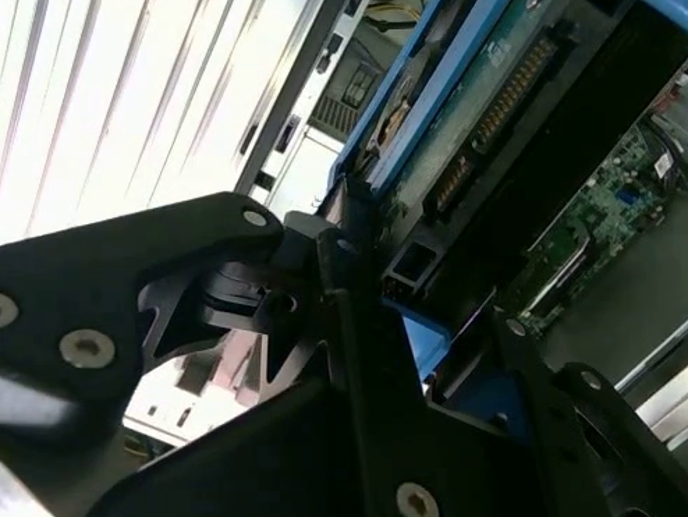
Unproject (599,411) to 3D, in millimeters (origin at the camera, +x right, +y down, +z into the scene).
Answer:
(51, 31, 108)

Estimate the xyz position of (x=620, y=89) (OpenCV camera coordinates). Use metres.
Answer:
(0.050, -0.031, 0.099)

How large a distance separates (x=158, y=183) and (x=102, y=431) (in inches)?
20.62

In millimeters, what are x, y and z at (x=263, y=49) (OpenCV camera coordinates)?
(-69, -182, 485)

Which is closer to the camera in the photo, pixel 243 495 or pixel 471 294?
pixel 243 495

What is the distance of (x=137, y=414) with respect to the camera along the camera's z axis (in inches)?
28.87

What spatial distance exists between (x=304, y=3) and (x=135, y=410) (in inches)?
21.50

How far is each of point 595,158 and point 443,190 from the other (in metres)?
0.030

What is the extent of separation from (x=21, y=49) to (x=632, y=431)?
56.6 centimetres

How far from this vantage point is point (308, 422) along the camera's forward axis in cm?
7.6

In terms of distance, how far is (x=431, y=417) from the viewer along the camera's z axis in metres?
0.078

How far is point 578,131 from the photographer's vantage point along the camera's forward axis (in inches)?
4.05

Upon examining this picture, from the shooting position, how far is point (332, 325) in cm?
9.2

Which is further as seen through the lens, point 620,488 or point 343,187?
point 343,187

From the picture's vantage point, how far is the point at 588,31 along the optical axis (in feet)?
0.312

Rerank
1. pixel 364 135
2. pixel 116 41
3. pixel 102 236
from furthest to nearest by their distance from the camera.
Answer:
1. pixel 116 41
2. pixel 364 135
3. pixel 102 236

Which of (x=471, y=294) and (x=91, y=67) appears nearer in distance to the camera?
(x=471, y=294)

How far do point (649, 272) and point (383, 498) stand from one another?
49.8 cm

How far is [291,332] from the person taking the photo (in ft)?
0.365

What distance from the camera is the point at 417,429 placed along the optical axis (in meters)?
0.074

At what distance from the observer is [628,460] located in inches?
3.94

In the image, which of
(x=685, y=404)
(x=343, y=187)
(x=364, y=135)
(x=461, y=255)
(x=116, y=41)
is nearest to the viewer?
(x=461, y=255)

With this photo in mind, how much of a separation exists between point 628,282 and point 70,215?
56.0cm
